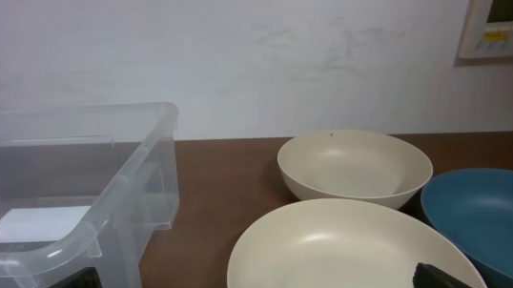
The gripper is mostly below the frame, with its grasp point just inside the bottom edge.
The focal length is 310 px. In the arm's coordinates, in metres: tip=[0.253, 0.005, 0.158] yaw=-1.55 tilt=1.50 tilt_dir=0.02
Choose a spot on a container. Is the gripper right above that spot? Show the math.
Container: at (63, 185)
Where the gripper would land: below the picture
Gap right in the picture: about -0.281 m
Gap up in the picture: about 0.313 m
Picture right, in the arm's axes = (cos(yaw), sin(yaw)) = (cos(-1.55), sin(-1.55)) = (0.021, -1.000)
Picture up, in the arm's axes = (-sin(yaw), cos(yaw)) = (1.000, 0.021)
Move = gap right * picture right + gap up * picture up = -0.281 * (0.021, -1.000) + 0.313 * (1.000, 0.021) = (0.307, 0.288) m
Goal = tip + move = (0.253, 0.005) + (0.307, 0.288) = (0.560, 0.293) m
Length of the move = sqrt(0.307^2 + 0.288^2) = 0.421 m
Lined up (within 0.02 m)? 0.421 >= 0.02, so no
